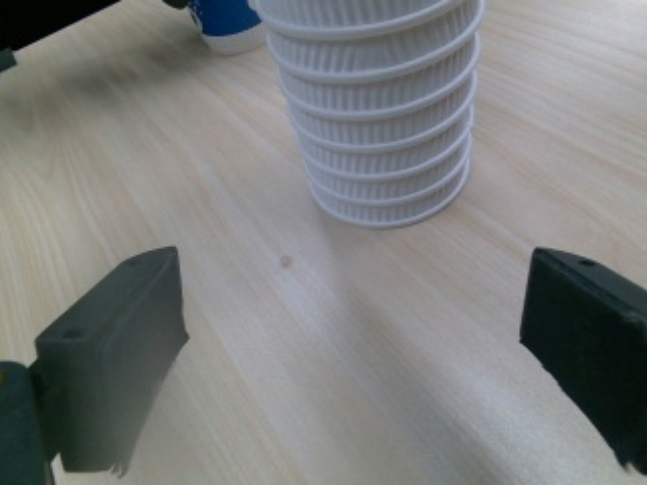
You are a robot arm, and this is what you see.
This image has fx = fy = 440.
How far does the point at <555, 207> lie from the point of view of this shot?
Looks like 7.5 inches.
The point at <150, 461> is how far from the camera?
Around 6.0 inches.
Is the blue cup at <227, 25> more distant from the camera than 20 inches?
No
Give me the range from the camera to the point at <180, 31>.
It's about 14.7 inches away.
